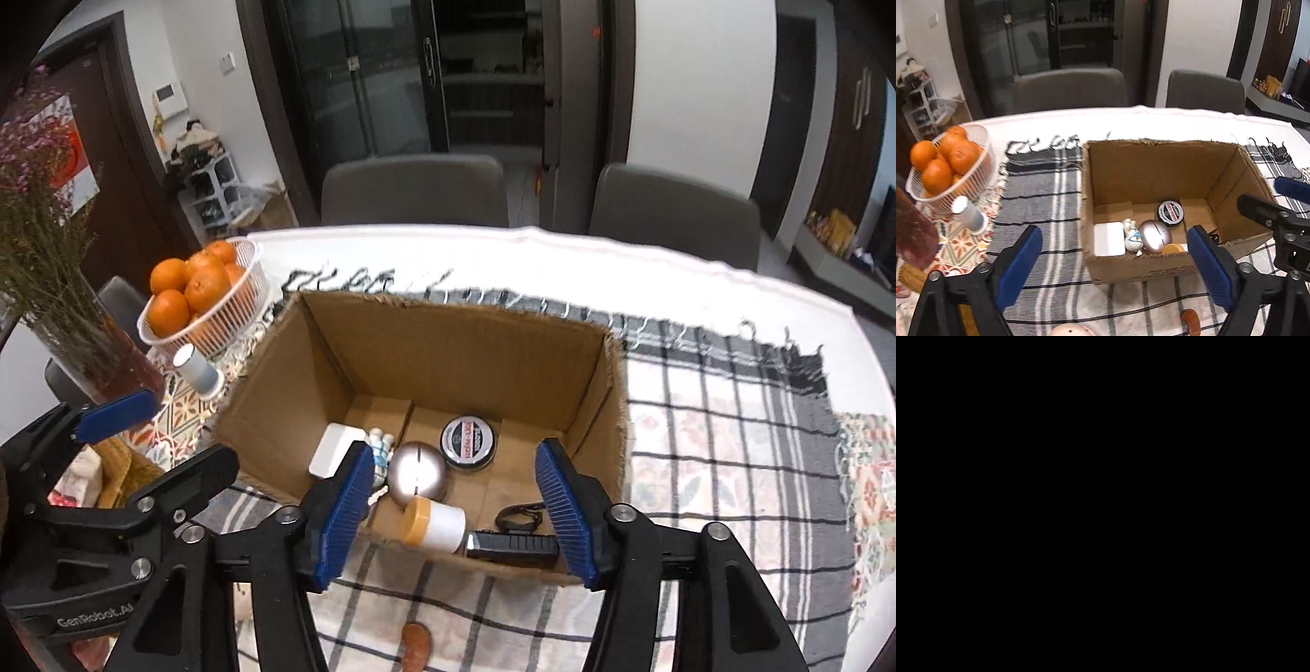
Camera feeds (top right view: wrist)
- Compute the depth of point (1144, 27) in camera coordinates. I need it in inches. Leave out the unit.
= 47.8
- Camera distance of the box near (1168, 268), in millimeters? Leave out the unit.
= 190
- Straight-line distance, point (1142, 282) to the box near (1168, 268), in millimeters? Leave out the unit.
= 93
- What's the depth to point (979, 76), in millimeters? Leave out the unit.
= 1290
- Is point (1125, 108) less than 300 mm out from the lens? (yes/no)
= No
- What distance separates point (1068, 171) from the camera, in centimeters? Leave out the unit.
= 41.7
